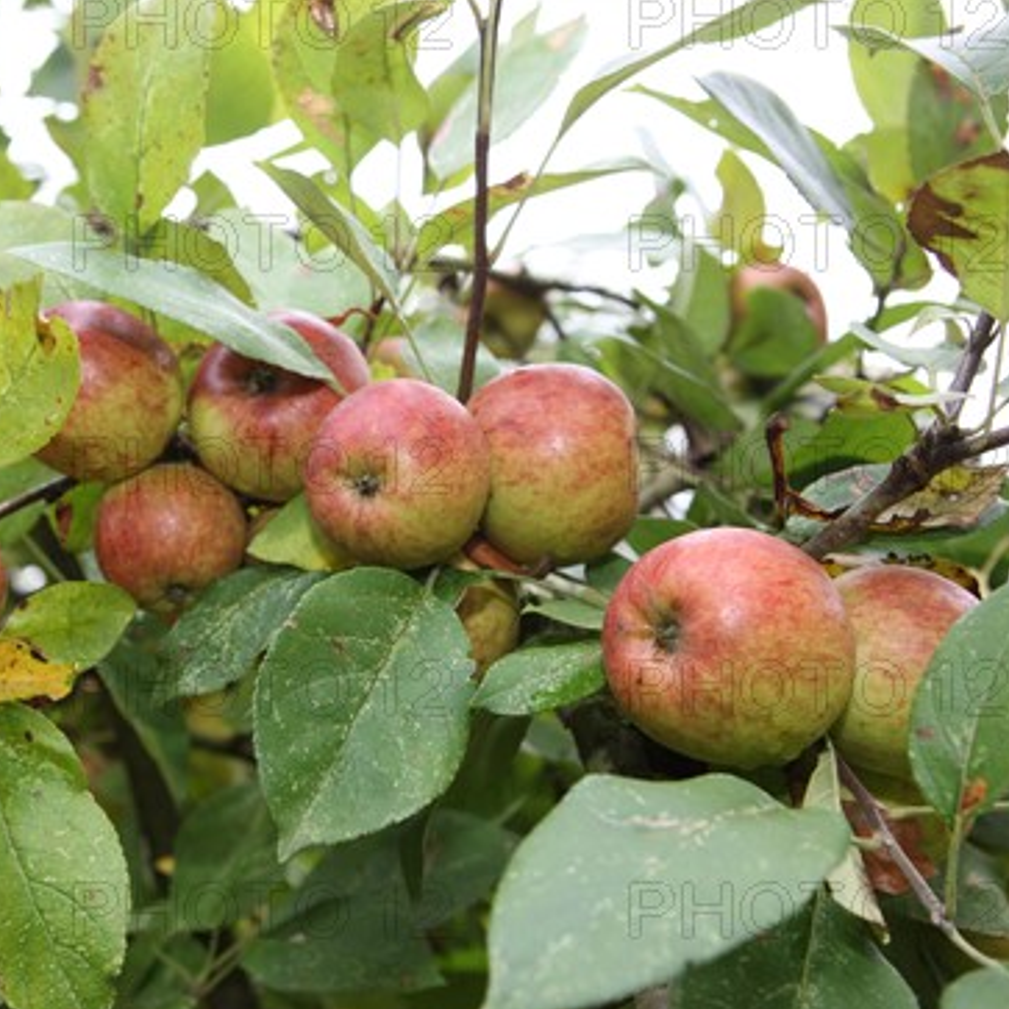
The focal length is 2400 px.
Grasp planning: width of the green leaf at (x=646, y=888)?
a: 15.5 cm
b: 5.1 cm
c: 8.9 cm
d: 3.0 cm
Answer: b
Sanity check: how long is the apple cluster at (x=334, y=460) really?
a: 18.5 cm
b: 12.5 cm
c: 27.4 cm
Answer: a
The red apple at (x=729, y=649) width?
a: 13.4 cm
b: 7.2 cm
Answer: b
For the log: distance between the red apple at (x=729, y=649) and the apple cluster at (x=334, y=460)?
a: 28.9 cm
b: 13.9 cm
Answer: b
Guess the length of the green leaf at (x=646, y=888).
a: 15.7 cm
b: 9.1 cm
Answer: b
